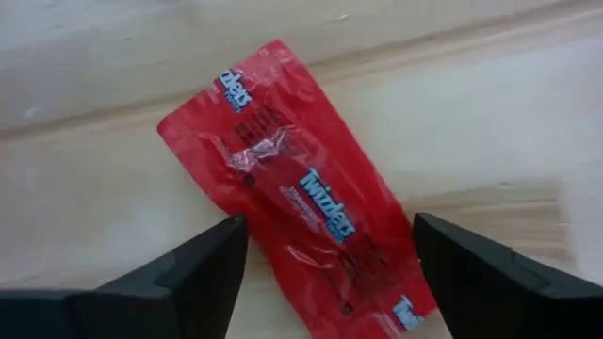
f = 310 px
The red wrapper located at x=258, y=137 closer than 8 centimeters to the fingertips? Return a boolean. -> True
